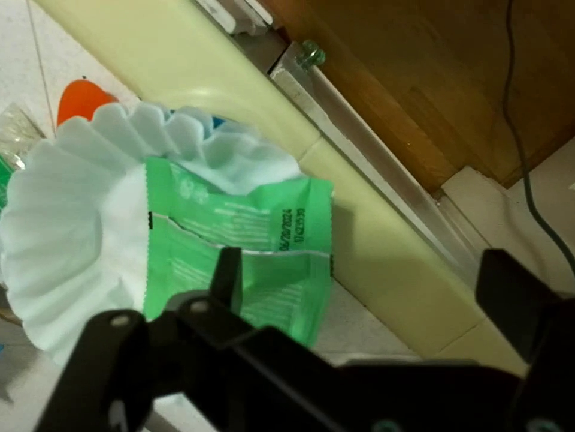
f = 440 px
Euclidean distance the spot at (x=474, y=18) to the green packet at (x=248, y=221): 40 inches
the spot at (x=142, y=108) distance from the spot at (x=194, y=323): 4 inches
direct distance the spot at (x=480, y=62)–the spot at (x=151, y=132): 41 inches
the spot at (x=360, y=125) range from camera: 38 inches
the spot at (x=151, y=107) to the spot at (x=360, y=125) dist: 33 inches
